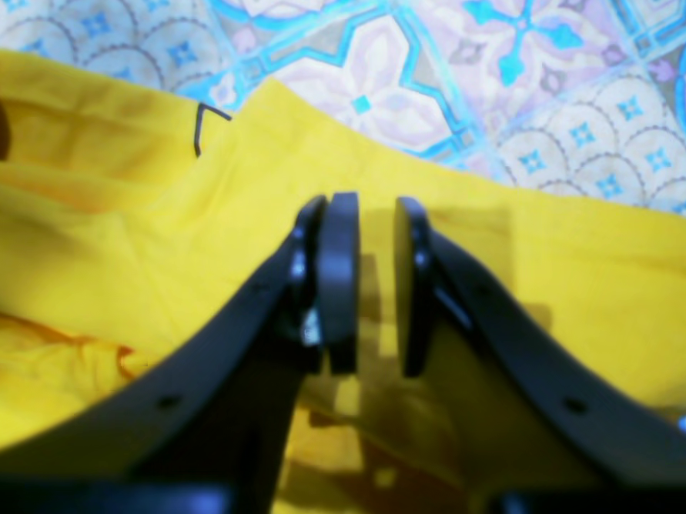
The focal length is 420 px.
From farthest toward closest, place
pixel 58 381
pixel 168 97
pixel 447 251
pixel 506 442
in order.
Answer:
pixel 168 97, pixel 58 381, pixel 447 251, pixel 506 442

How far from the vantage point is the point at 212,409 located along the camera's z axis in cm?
6.0

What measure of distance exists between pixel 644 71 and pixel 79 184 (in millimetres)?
265

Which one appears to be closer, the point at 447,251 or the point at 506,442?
the point at 506,442

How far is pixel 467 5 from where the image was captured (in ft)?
0.65

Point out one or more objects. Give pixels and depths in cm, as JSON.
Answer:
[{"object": "flat cloth", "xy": [568, 280], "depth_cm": 15.4}]

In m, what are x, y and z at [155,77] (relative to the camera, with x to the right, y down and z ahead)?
(-0.083, -0.080, 0.192)

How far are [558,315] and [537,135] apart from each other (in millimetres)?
90

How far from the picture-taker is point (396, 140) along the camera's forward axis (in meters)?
0.19

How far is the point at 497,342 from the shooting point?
0.07 m

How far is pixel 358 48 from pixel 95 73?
11.4cm

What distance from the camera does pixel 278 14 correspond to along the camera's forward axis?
19.5cm

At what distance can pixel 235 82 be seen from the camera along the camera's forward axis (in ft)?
0.63

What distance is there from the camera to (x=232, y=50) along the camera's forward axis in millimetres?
194

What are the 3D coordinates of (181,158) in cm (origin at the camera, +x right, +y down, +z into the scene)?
(-6.9, -4.3, 18.5)

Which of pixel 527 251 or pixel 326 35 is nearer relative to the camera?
pixel 527 251

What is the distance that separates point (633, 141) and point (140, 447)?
0.23 metres

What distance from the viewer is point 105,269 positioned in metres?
0.17
